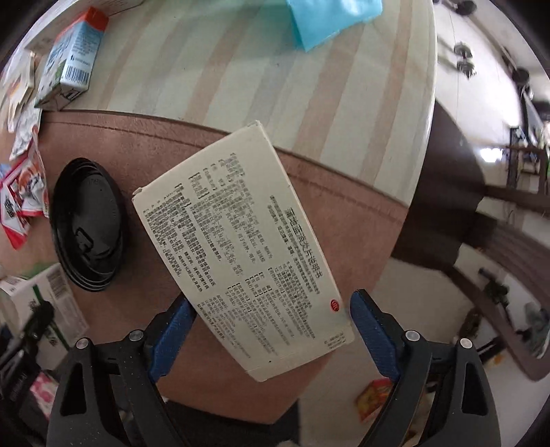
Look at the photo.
Q1. When you look at this photo, can you tell me which of the two, the spot at pixel 283,382 or the spot at pixel 259,274, is positioned farther away from the camera that took it?
Options: the spot at pixel 259,274 | the spot at pixel 283,382
A1. the spot at pixel 283,382

Q2. Which is nearest the camera out of the spot at pixel 193,212 and the spot at pixel 224,405?
Options: the spot at pixel 224,405 | the spot at pixel 193,212
A2. the spot at pixel 193,212

Q3. please estimate depth for the flat cream box at 240,248
Options: 175 millimeters | 94 millimeters | 325 millimeters
A3. 94 millimeters

Q4. What distance separates the spot at pixel 230,218 from the camera?
Options: 90 millimeters | 153 millimeters
A4. 90 millimeters

Q5. what's the real distance the spot at pixel 283,382 to the flat cream box at 240,248
Options: 108 millimeters | 171 millimeters | 271 millimeters
A5. 171 millimeters

